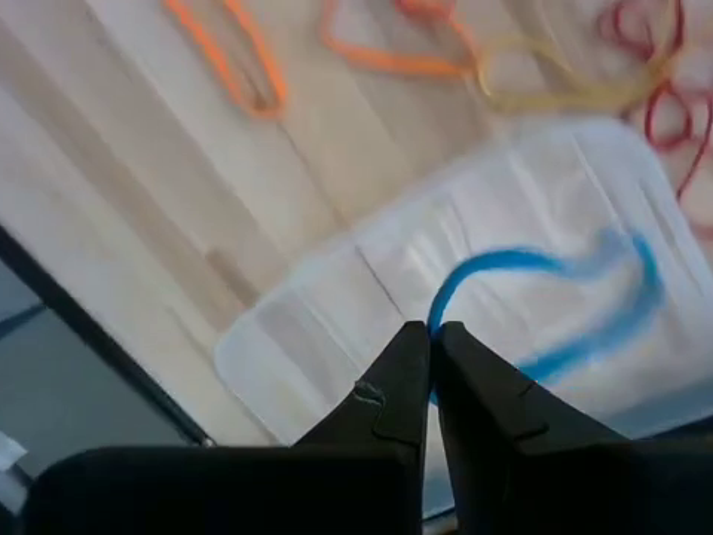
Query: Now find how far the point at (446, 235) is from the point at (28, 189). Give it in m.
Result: 0.248 metres.
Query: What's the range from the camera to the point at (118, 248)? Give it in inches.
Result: 12.2 inches.
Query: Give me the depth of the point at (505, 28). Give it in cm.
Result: 21.4 centimetres.
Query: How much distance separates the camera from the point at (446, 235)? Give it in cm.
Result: 26.1 centimetres.
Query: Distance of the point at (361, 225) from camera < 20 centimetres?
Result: Nope.
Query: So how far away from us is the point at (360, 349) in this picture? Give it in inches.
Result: 12.1 inches.
